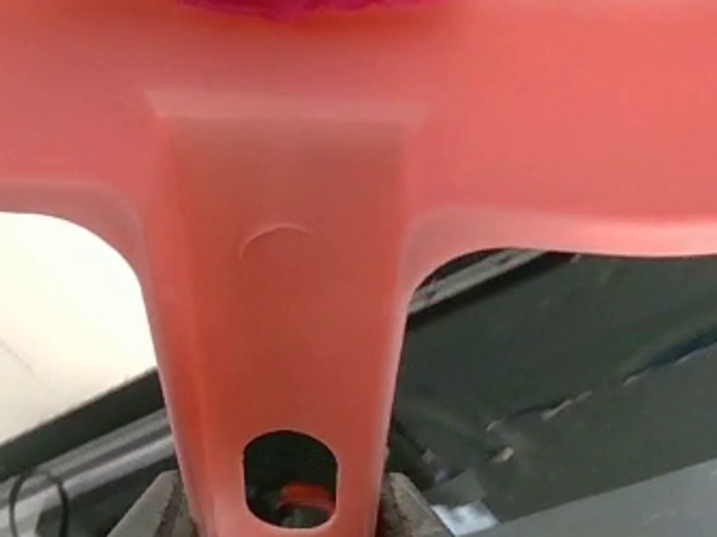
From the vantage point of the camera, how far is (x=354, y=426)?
0.333 feet

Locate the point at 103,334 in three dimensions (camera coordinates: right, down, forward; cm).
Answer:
(-10.1, 2.7, 36.2)

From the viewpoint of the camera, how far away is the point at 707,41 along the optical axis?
0.09 m

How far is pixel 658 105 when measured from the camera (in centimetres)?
8.5

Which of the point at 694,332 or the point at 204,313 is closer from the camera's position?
the point at 204,313

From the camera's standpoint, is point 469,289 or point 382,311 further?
point 469,289

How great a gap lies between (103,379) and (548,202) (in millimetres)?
324

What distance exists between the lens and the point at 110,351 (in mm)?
368

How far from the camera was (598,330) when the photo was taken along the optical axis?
0.35 metres

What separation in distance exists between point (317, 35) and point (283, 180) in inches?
0.56

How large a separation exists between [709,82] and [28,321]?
32.1cm

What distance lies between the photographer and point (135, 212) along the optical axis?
0.281 ft

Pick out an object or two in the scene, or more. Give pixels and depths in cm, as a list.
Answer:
- handle (279, 535): 11.0 cm
- pan (713, 88): 8.4 cm

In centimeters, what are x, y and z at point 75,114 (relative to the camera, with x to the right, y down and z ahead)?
(-2.6, -1.4, 8.7)

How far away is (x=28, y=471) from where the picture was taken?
424 mm

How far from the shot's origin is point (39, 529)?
0.45 meters

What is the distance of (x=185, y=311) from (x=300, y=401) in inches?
0.64

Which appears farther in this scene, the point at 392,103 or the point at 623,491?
the point at 623,491
